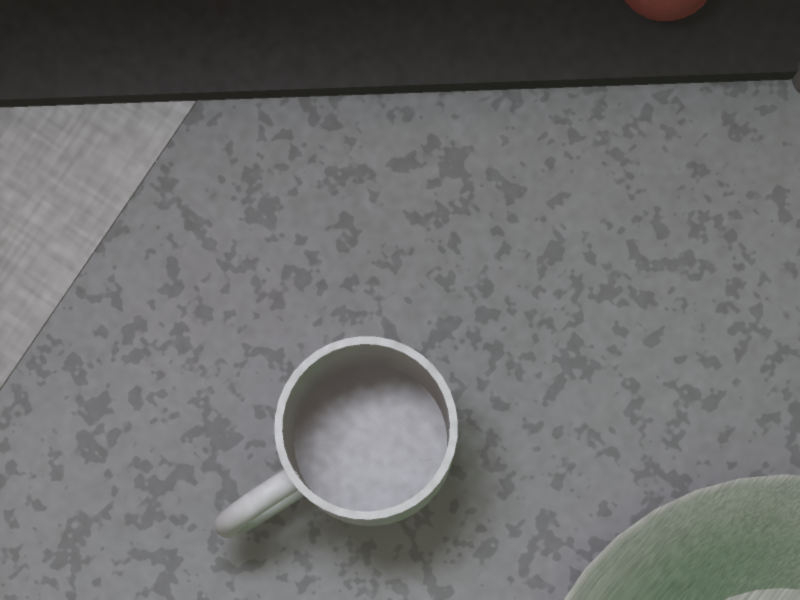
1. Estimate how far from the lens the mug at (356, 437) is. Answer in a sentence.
The distance from the camera to the mug at (356, 437) comes out to 0.850m.
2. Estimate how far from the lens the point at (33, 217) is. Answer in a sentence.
The distance from the camera to the point at (33, 217) comes out to 0.866m.
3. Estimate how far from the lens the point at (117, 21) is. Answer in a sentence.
The distance from the camera to the point at (117, 21) comes out to 0.864m.
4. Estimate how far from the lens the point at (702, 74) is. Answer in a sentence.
The distance from the camera to the point at (702, 74) comes out to 0.858m.
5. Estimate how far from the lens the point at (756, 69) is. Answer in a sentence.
The distance from the camera to the point at (756, 69) comes out to 0.858m.
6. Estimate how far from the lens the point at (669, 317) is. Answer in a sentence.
The distance from the camera to the point at (669, 317) comes out to 0.860m.
